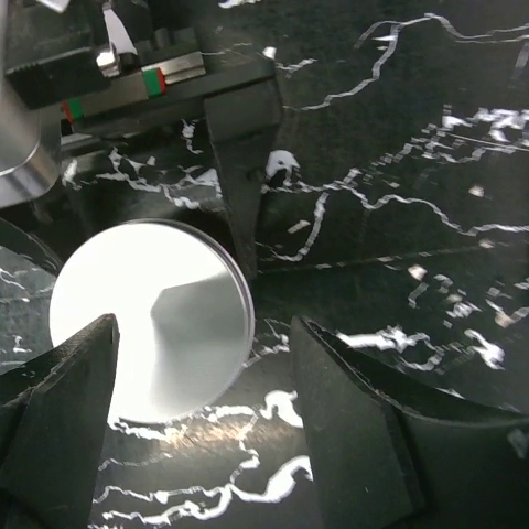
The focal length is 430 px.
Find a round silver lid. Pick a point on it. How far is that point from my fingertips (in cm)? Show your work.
Where the fingertips would meet: pixel (203, 325), depth ≈ 14.9 cm
Round silver lid: pixel (175, 292), depth ≈ 17.0 cm
Forward = object depth − fingertip depth = 17.0 − 14.9 = 2.1 cm
Right of the fingertips ≈ -1.1 cm
Down from the fingertips ≈ -1.0 cm
Total distance = √(forward² + right² + down²) = √(2.1² + (-1.1)² + (-1.0)²) = 2.6 cm
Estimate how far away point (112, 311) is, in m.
0.174
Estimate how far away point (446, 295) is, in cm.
22.1
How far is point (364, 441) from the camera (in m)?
0.079
